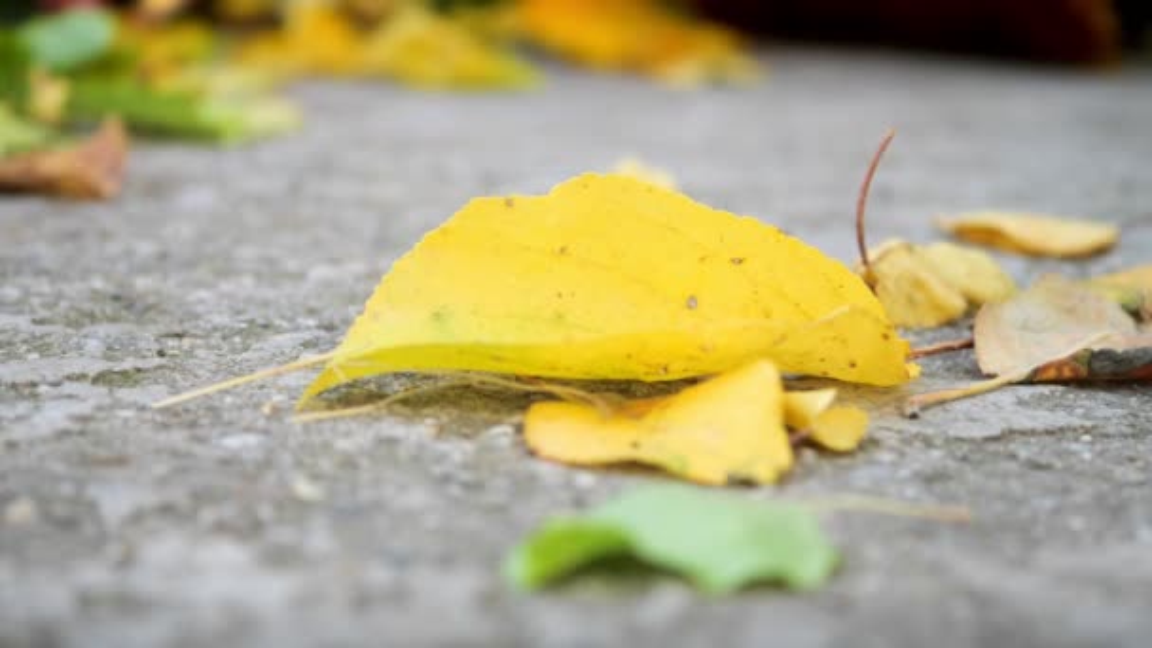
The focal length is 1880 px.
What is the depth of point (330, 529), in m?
0.174
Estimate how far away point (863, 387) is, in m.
0.214
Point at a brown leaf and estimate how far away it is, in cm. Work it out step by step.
Position in the image: (1046, 326)
Edges: (976, 342), (1122, 309)
Size in the image = √((1122 − 976)² + (342 − 309)²) = 150 px
Physical size ≈ 1.8 cm
Depth = focal length × physical size ÷ size in the image = 1880 × 1.8 ÷ 150 = 22.6 cm
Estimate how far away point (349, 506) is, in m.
0.179
